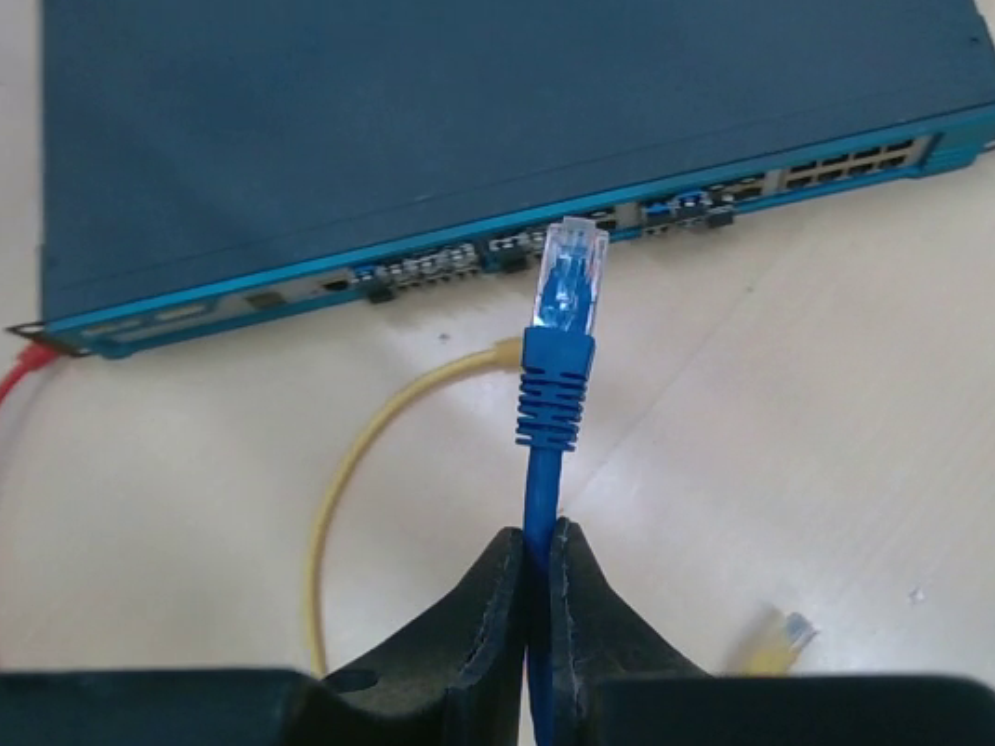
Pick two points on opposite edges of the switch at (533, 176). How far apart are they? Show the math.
True span ≈ 42.4 cm
Edge pixels: (41, 176), (921, 176)
Apparent span = 921 − 41 = 880 px
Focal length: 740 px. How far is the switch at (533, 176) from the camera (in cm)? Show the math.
Distance = focal length × true span ÷ apparent span = 740 × 42.4 ÷ 880 = 35.7 cm
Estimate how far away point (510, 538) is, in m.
0.132
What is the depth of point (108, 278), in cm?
34.0
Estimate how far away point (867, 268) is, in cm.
33.6
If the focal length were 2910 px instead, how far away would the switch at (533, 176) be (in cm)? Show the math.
Distance = focal length × true span ÷ apparent span = 2910 × 42.4 ÷ 880 = 140.2 cm
